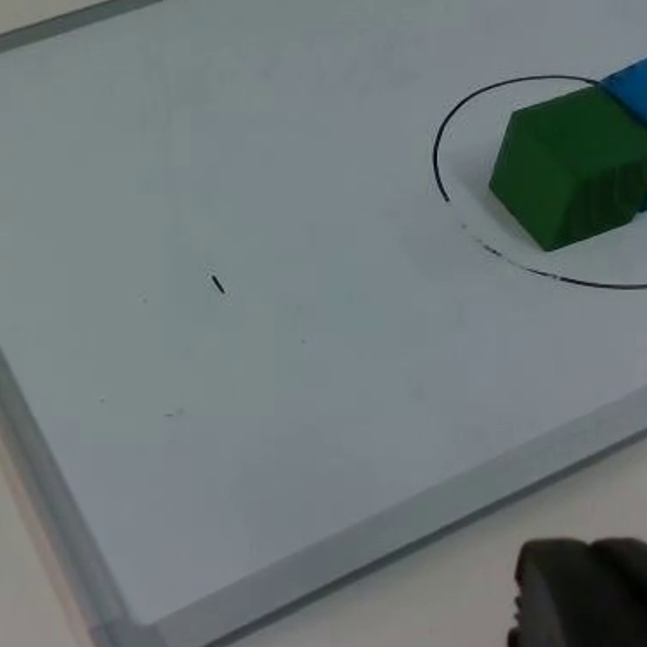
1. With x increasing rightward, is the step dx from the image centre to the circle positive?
yes
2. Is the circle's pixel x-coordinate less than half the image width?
no
